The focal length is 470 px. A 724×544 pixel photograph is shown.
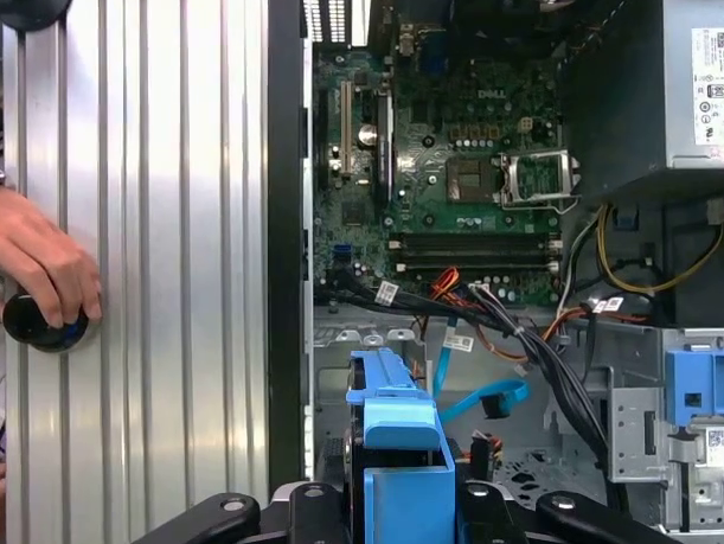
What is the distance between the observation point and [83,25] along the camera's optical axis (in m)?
0.464

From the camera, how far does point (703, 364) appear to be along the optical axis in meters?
0.292

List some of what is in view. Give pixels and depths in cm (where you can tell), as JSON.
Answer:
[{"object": "light blue cable", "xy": [475, 397]}, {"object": "black knob", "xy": [34, 324], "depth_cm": 40.1}]

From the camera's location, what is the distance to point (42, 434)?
0.448m

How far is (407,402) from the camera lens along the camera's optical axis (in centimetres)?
12.4

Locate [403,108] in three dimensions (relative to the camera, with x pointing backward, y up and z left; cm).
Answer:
(-45.3, 15.7, -4.0)

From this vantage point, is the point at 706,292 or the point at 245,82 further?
the point at 245,82

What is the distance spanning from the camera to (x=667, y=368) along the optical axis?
300 mm

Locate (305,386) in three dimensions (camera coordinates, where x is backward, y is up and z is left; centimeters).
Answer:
(-28.8, -7.1, 3.5)

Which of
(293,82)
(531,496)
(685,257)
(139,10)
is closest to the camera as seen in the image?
(293,82)

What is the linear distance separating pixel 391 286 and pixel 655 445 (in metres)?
0.206

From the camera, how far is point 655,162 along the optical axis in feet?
1.063

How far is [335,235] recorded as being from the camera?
44.4 centimetres

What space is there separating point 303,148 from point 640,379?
0.278 meters

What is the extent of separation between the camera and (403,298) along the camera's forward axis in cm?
37.1

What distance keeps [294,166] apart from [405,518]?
225mm

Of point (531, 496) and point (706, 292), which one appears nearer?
point (531, 496)

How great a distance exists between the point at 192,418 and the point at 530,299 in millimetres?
348
